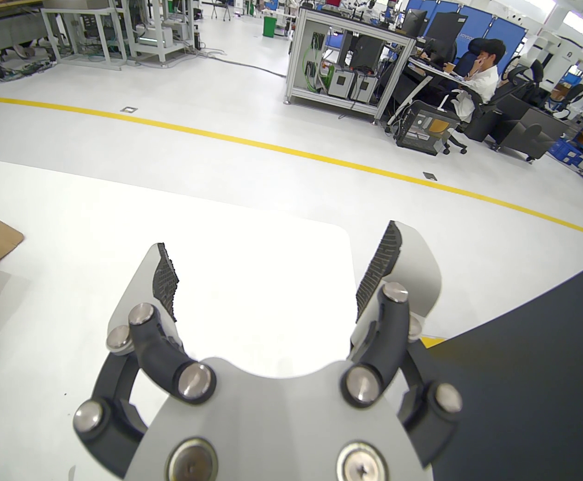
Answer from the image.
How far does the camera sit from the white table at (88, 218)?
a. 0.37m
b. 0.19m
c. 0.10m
a

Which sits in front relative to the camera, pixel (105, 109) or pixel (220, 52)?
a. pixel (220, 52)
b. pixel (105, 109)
b

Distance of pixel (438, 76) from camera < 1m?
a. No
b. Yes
a

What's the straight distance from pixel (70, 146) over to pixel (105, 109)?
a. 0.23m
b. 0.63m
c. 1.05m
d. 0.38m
b

